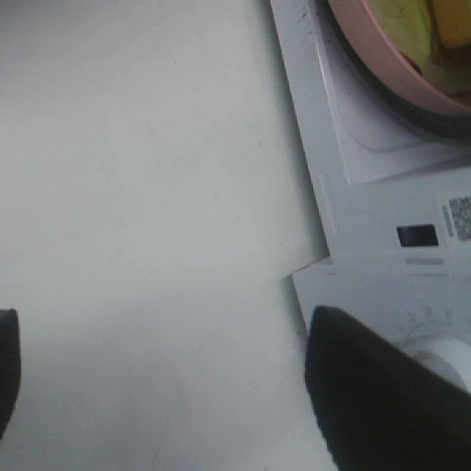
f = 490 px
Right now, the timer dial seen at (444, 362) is 15.4 cm from the gripper tips.
